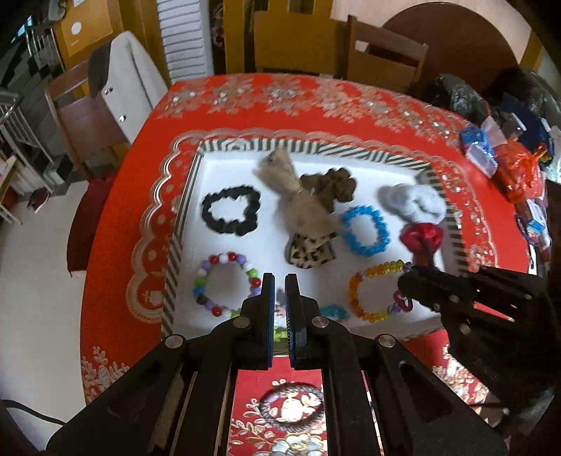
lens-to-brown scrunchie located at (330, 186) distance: 23.9 centimetres
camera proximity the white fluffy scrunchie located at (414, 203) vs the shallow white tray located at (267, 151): the white fluffy scrunchie
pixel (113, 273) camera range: 19.5 centimetres
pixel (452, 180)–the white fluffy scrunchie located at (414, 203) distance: 20.1 centimetres
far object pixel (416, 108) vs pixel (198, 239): pixel (416, 108)
